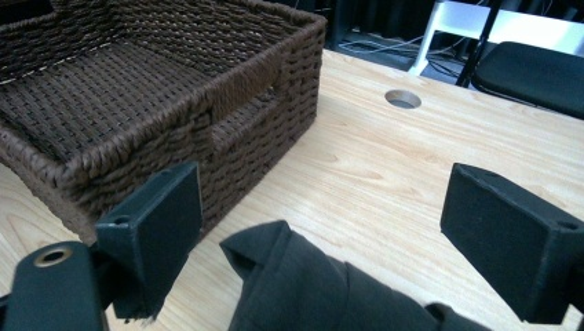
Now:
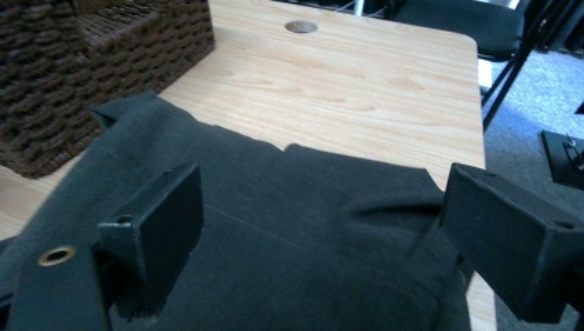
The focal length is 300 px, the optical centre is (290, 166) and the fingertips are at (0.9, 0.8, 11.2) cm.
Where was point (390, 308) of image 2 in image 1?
out of view
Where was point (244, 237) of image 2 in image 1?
out of view
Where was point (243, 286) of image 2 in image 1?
out of view
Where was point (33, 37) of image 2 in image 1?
[172, 156]
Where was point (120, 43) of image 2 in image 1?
[241, 140]
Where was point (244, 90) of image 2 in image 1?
[353, 185]
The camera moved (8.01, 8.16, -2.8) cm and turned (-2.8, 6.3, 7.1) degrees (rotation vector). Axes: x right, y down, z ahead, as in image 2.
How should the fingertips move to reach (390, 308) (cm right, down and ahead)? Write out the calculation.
In image 1: out of view, so can't triangulate
Depth ~ 13.0 cm
Right of the camera = (x - centre x) * depth / focal length = (390 - 290) * 13.0 / 300 = 4.3 cm
Down from the camera = (y - centre y) * depth / focal length = (308 - 166) * 13.0 / 300 = 6.2 cm
Offset = (right, down, depth) - fingertips = (4.3, 6.2, 13.0) - (0.9, 0.8, 11.2) = (3.4, 5.4, 1.8) cm
Would closing now pinch that exact spot? no
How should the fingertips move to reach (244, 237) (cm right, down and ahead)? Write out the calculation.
In image 1: out of view, so can't triangulate
Depth ~ 16.8 cm
Right of the camera = (x - centre x) * depth / focal length = (244 - 290) * 16.8 / 300 = -2.6 cm
Down from the camera = (y - centre y) * depth / focal length = (237 - 166) * 16.8 / 300 = 4.0 cm
Offset = (right, down, depth) - fingertips = (-2.6, 4.0, 16.8) - (0.9, 0.8, 11.2) = (-3.5, 3.2, 5.6) cm
Would closing now pinch that exact spot? no
